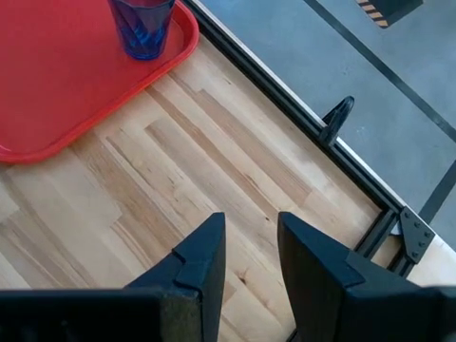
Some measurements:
Prompt: Must the end effector translate rightward to align with the dark blue cup? Return JSON.
Response: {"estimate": false}

Prompt: What is the remaining forward travel for the fingers to reach the dark blue cup (meters)? Return JSON.
Response: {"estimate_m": 0.319}

Prompt: How much higher or lower than the tool line is the dark blue cup, as seen by the wrist camera (meters)? Return JSON. Count up as positive.
Response: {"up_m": 0.103}

